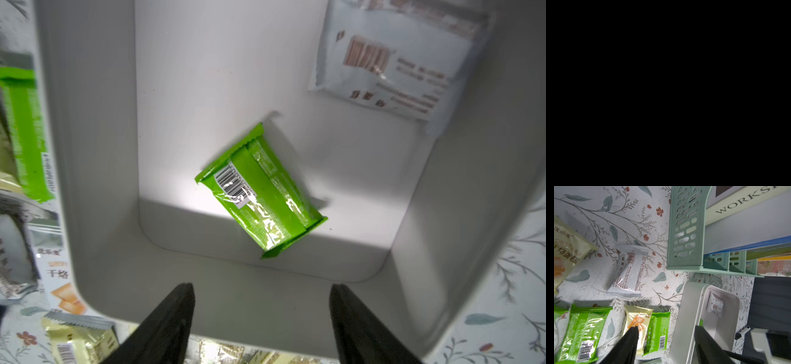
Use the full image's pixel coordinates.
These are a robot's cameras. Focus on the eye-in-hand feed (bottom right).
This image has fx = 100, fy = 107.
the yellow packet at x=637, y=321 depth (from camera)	16.5 cm
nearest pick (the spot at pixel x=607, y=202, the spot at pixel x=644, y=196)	the spot at pixel x=607, y=202
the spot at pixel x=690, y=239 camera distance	16.8 cm
